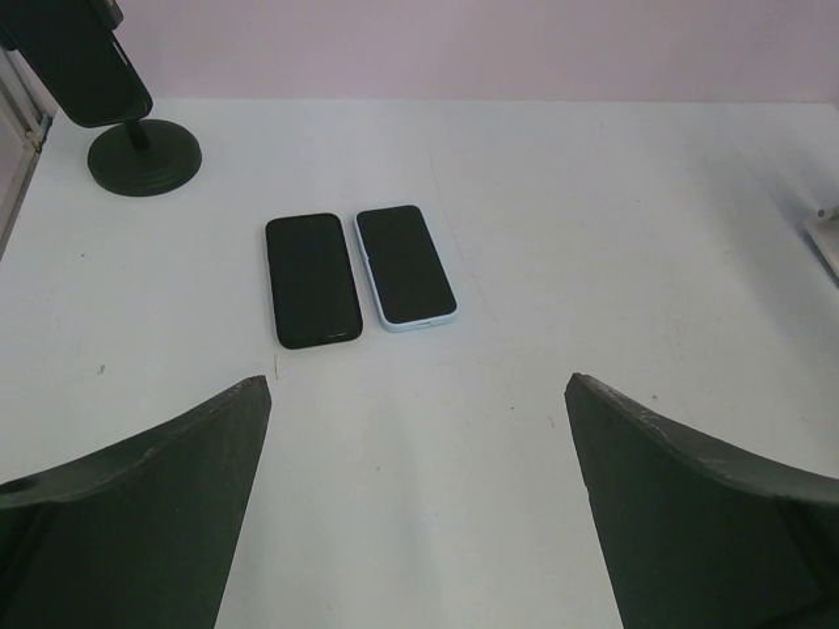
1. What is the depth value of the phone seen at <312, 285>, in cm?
47.5cm
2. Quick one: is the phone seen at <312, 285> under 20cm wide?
yes
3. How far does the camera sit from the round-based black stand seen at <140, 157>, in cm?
53.2cm
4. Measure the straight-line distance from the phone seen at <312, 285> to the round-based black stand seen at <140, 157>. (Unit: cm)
24.4cm
